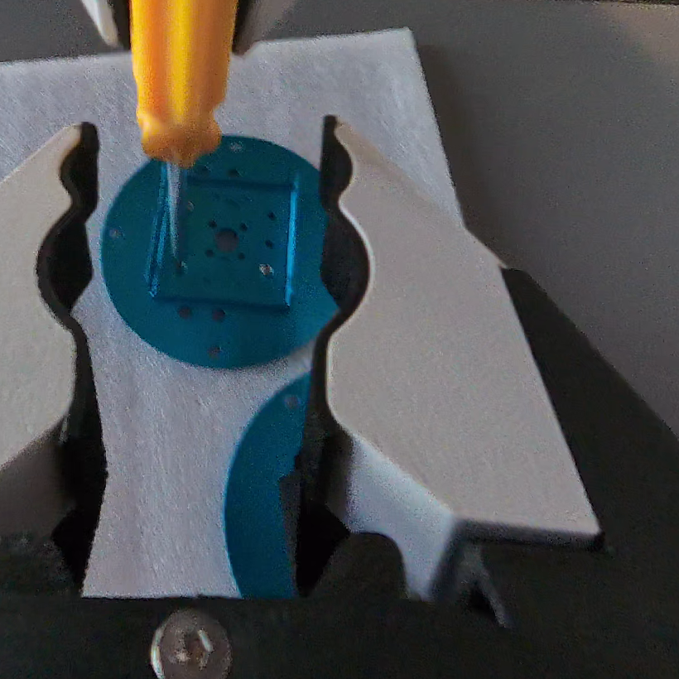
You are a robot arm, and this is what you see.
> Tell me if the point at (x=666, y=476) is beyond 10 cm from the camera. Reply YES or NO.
NO
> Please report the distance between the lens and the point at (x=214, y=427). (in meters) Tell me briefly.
The z-distance from the camera to the point at (x=214, y=427) is 0.195 m.
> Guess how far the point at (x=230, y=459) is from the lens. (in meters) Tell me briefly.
Measured from the camera, the point at (x=230, y=459) is 0.194 m away.
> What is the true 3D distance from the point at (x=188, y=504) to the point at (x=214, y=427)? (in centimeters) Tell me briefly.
The distance from the point at (x=188, y=504) to the point at (x=214, y=427) is 2.1 cm.
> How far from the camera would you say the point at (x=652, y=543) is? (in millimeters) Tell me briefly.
Relative to the camera, the point at (x=652, y=543) sits at a depth of 73 mm.
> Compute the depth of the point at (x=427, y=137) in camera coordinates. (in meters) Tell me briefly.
In camera coordinates, the point at (x=427, y=137) has a depth of 0.232 m.
